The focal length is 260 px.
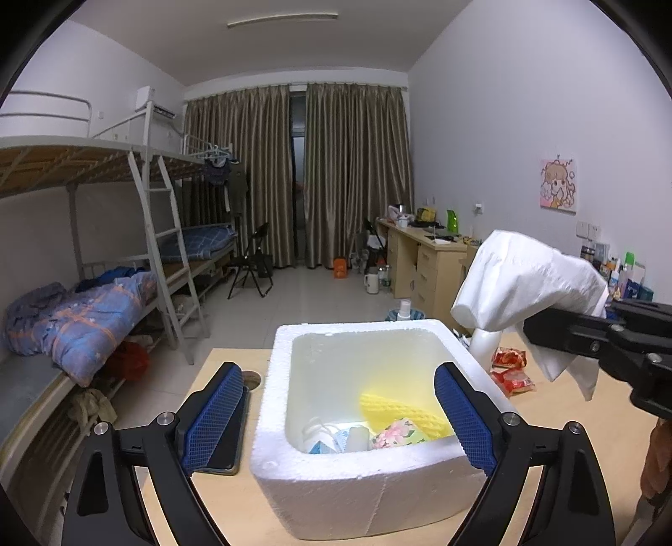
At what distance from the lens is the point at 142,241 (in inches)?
89.60

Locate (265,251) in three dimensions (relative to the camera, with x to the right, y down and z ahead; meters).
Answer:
(-1.000, -0.556, 3.458)

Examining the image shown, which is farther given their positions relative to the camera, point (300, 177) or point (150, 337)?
point (300, 177)

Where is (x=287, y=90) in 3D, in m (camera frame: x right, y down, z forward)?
(-0.688, -2.775, 2.709)

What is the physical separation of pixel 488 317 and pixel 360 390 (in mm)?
220

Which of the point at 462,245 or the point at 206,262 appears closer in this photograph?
the point at 462,245

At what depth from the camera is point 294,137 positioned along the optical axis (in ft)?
10.231

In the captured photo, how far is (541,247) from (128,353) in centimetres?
175.7

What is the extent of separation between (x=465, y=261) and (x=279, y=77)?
11.558 ft

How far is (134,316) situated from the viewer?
3.317 feet

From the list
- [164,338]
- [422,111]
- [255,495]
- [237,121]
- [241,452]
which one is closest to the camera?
[255,495]

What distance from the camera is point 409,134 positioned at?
309.4 centimetres

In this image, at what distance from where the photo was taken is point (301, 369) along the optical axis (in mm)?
238

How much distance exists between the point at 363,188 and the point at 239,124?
196.5 centimetres

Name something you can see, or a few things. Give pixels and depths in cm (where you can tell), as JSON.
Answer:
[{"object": "floral-print packet", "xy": [396, 435], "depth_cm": 19.5}, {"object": "wooden table", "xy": [235, 513]}, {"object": "small white cylinder", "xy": [356, 437], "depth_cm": 25.6}, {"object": "white foam box", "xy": [377, 496], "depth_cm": 11.7}, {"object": "dark flat slab", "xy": [229, 437], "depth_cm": 27.2}]

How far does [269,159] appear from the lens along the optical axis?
3.050 meters

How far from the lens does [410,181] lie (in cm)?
323.6

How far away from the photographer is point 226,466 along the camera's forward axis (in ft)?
0.751
